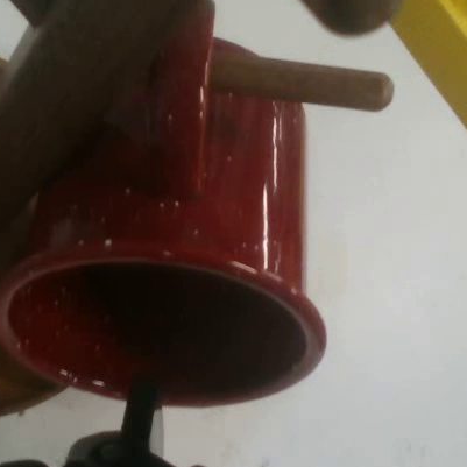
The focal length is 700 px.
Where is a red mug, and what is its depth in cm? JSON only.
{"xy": [160, 275], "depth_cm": 27.8}
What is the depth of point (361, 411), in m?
0.359
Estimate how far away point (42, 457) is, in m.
0.269
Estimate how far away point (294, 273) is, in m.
0.197
